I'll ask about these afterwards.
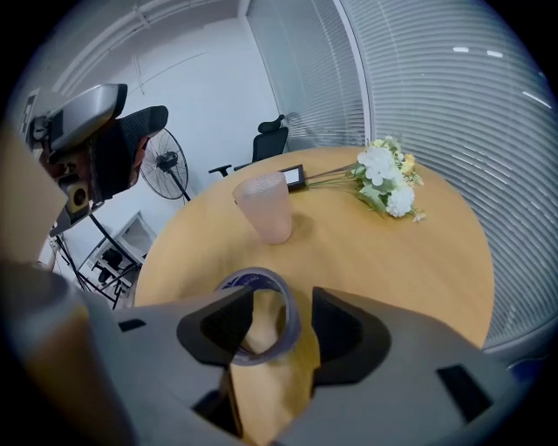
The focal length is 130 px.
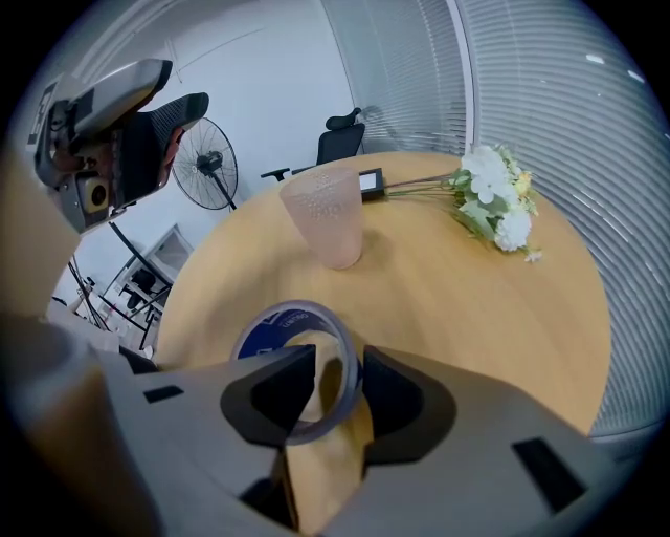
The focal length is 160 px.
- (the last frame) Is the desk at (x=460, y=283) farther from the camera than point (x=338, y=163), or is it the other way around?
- point (x=338, y=163)
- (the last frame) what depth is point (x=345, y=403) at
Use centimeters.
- 7.2 cm
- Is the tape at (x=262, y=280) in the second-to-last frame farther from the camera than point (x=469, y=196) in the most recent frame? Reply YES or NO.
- NO
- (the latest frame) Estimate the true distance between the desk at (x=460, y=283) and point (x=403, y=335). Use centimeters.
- 8.3 cm
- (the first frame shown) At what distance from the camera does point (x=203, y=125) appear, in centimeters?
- 111.7 cm
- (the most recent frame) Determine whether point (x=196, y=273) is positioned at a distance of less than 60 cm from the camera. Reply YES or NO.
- YES
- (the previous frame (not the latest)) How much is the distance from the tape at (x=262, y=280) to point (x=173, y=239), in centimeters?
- 35.2 cm
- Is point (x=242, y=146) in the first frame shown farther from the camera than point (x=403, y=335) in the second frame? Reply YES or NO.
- YES
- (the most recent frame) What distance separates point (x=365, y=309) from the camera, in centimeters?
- 14.7 cm
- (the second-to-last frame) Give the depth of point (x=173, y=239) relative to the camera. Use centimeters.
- 32.6 cm
